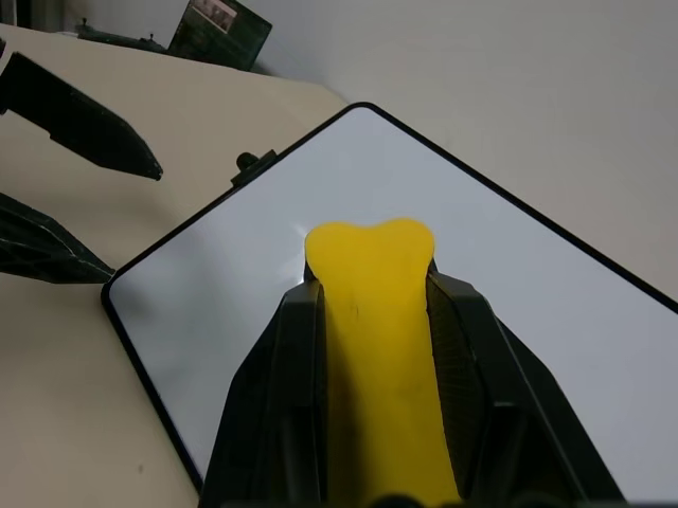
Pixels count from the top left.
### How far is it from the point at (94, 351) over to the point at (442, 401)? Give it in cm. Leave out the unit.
18.9

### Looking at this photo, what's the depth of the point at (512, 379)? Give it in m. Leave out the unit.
0.064

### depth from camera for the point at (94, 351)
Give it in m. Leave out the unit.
0.207

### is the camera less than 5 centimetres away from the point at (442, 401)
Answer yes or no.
no

